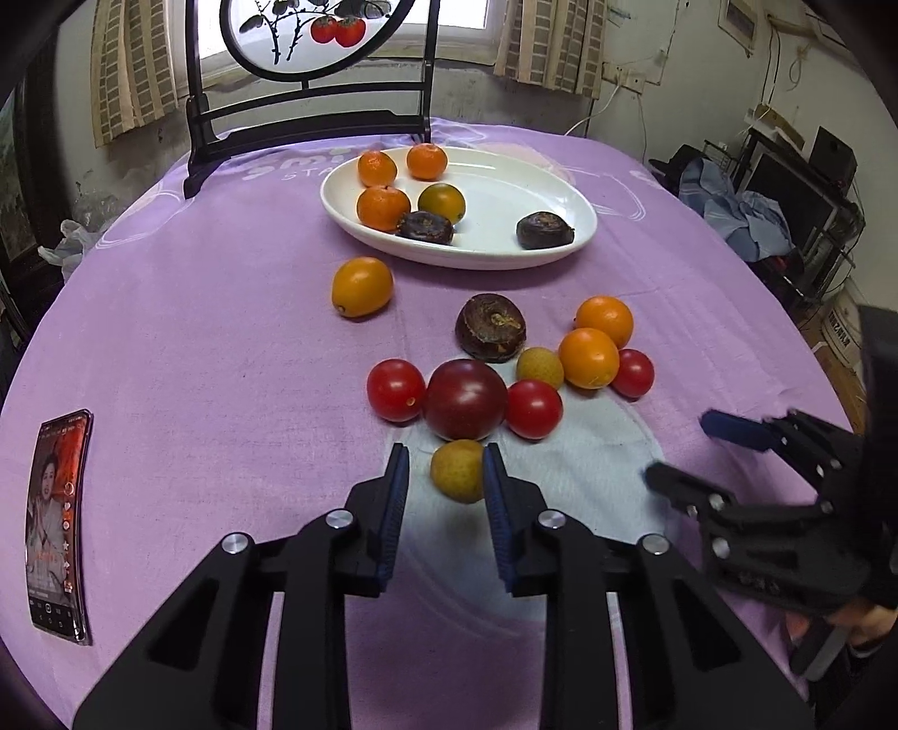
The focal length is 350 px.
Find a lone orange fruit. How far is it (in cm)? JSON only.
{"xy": [361, 285], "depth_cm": 19.7}
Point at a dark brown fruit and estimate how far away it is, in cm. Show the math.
Position in the image: (491, 327)
Opposite edges: (459, 313), (523, 344)
Size in the image = √((523 − 459)² + (344 − 313)²) = 71 px
Real size ≈ 4.1 cm
Depth = focal length × real size ÷ size in the image = 350 × 4.1 ÷ 71 = 20.2 cm
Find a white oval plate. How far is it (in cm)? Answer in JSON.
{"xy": [532, 185], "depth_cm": 34.8}
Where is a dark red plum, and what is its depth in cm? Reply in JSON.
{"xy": [465, 397], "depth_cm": 14.8}
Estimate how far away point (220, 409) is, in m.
0.164
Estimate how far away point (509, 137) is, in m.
0.471
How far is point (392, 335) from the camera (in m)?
0.208
